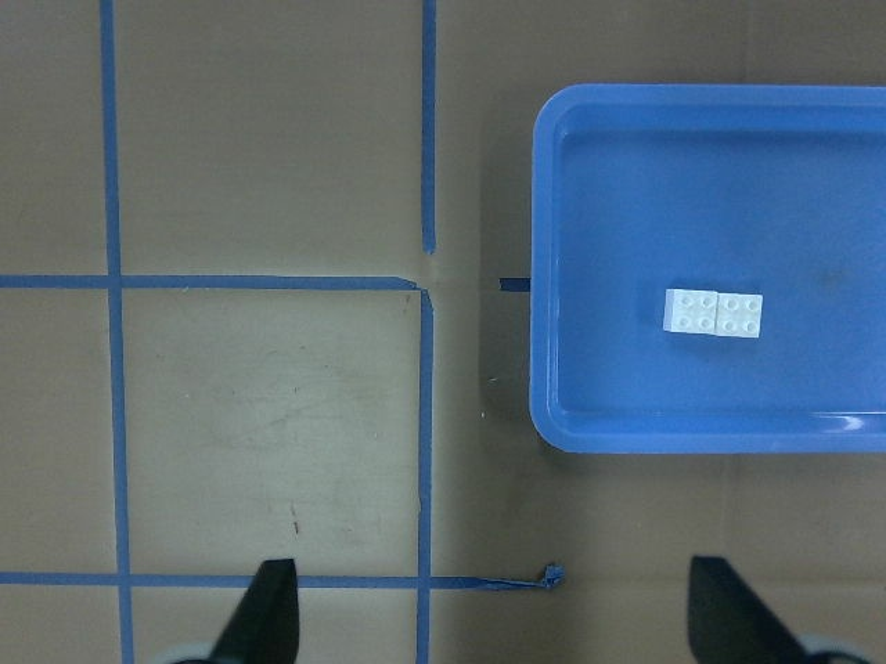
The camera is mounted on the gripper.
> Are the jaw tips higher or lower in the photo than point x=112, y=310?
In the photo, the jaw tips appear lower than point x=112, y=310.
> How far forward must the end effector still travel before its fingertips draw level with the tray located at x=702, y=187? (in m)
Estimated 0.348 m.
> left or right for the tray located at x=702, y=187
Right, judging by the image.
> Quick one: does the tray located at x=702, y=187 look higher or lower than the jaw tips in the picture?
The tray located at x=702, y=187 is higher in the picture.
